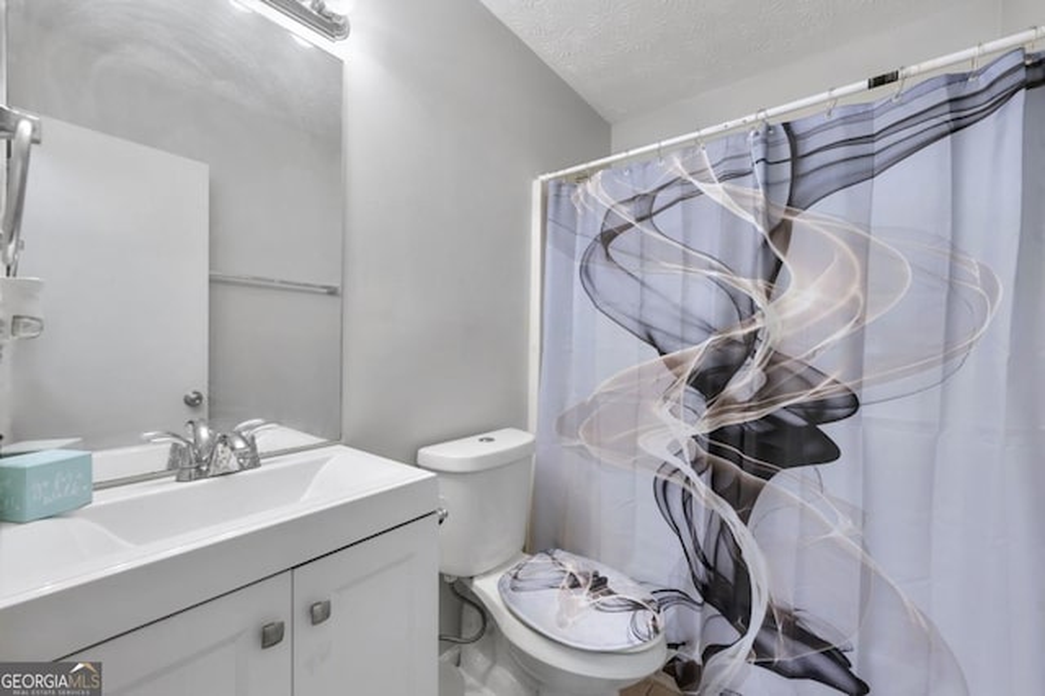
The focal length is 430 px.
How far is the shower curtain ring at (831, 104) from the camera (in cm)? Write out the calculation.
Opposite edges: (834, 89), (826, 116)
True span ≈ 7.4 cm
Span in the image = √((834 − 826)² + (116 − 89)²) = 28 px
Depth = focal length × true span / span in the image = 430 × 7.4 / 28 = 113.6 cm
